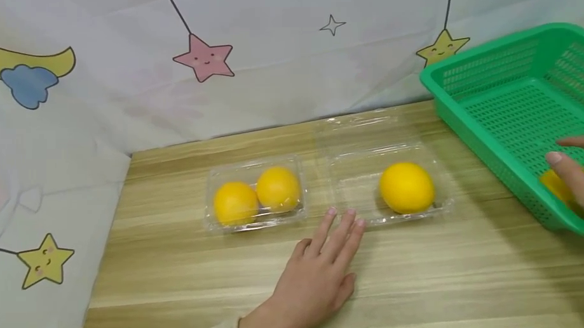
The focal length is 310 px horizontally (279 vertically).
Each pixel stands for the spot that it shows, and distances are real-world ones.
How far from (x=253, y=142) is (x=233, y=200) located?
0.591 feet

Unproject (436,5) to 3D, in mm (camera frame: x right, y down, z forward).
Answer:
(221, -271, 480)

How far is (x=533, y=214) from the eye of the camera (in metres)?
0.46

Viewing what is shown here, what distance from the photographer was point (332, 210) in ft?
1.52

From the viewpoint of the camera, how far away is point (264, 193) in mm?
503

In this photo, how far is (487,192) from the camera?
498 mm

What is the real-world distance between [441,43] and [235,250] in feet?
1.73

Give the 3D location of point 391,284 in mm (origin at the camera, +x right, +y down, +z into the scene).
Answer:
(137, 187, 449)

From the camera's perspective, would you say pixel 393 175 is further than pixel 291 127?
No

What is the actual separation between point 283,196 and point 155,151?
372 millimetres

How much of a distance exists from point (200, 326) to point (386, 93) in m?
0.56

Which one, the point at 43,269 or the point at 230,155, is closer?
the point at 43,269

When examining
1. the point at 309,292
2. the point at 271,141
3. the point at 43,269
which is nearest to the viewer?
the point at 309,292

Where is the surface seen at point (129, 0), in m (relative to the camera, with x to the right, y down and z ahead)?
(-0.231, -0.258, 0.420)

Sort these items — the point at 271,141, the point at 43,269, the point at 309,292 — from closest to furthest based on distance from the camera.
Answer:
the point at 309,292 < the point at 43,269 < the point at 271,141

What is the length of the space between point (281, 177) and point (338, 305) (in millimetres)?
217

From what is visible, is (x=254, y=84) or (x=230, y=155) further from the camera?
(x=230, y=155)

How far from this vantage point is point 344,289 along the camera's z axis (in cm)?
43.2

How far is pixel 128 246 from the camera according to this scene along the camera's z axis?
0.55 meters

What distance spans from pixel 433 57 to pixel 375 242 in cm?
37.4

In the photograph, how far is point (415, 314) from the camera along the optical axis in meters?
0.42

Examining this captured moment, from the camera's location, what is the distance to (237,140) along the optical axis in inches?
25.68

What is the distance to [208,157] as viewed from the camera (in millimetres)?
652
